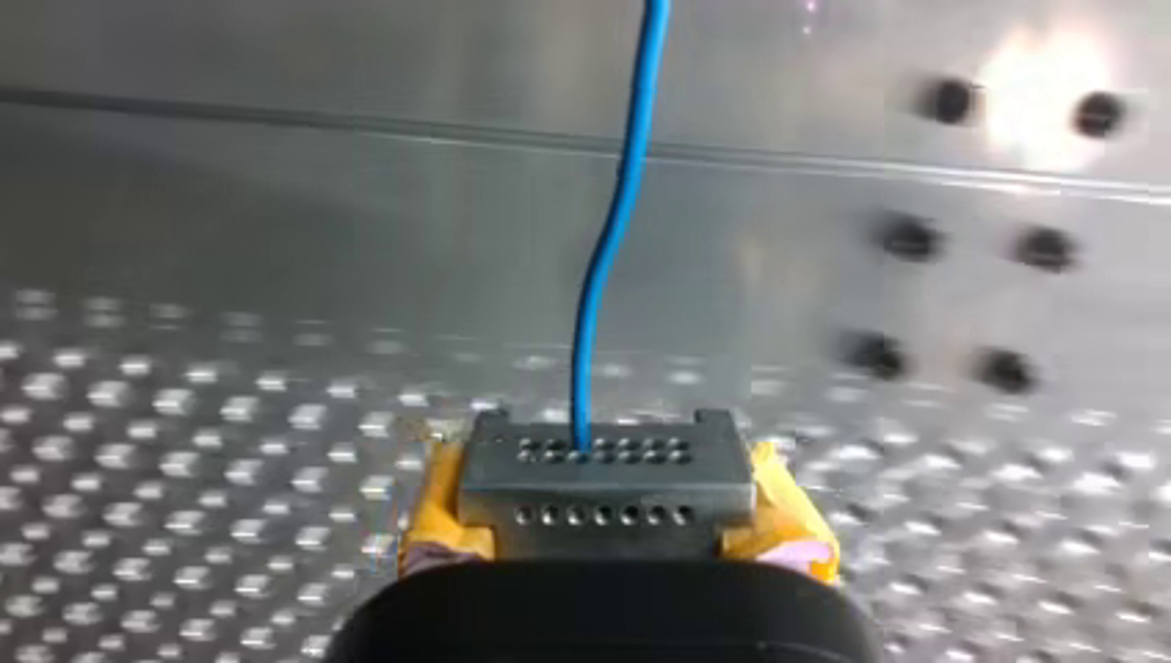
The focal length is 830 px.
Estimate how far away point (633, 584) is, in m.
0.08
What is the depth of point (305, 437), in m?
0.23
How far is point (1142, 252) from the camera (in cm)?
18.7
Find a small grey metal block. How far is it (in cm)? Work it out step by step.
Location: (639, 498)
Opposite edges: (459, 484), (752, 484)
Apparent size = 752 - 459 = 293 px
True size ~ 4.0 cm
Distance = focal length * true size / apparent size = 830 * 4.0 / 293 = 11.3 cm
